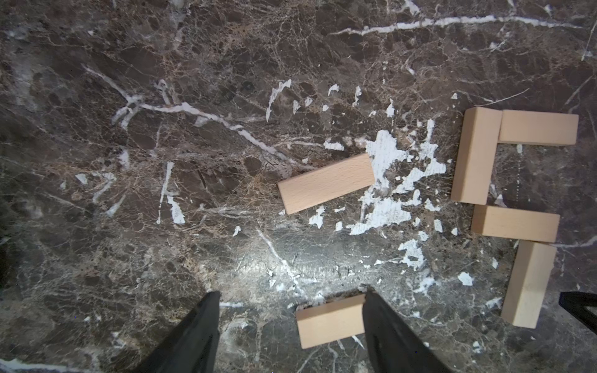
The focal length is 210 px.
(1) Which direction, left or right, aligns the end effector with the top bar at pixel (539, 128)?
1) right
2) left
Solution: 1
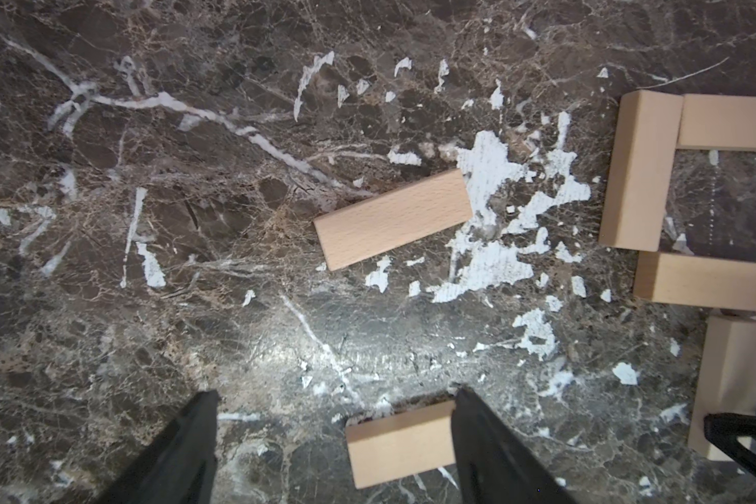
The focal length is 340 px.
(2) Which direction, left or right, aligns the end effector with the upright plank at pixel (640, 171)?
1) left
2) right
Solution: 2
